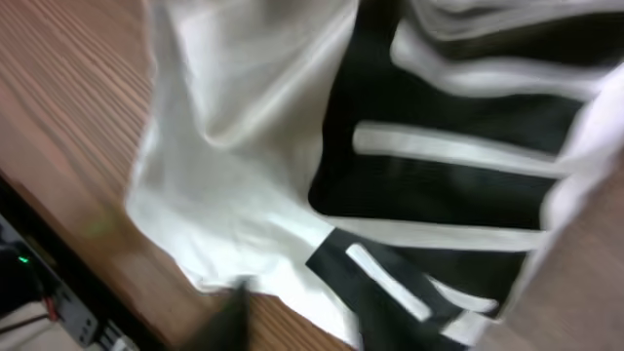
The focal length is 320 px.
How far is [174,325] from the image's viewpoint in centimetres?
30.0

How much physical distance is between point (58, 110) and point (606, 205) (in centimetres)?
38.9

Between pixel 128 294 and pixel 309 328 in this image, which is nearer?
pixel 309 328

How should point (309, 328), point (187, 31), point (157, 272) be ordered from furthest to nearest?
point (157, 272)
point (309, 328)
point (187, 31)

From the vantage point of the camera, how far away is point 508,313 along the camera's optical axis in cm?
16.9

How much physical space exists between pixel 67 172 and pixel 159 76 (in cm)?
16.2

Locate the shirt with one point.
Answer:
(244, 146)

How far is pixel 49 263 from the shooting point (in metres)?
0.318

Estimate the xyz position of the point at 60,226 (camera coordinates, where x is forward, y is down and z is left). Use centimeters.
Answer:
(33.2, 5.5, 26.3)

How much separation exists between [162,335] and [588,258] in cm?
34.5

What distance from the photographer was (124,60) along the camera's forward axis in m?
0.231

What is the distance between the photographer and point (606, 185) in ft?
0.448

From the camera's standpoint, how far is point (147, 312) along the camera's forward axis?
312 mm

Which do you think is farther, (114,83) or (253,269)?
(114,83)

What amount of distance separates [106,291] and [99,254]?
0.042 metres

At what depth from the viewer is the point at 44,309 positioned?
319mm

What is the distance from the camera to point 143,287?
303mm

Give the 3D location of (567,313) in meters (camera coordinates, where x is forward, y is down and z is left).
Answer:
(0.157, 0.070, -0.130)
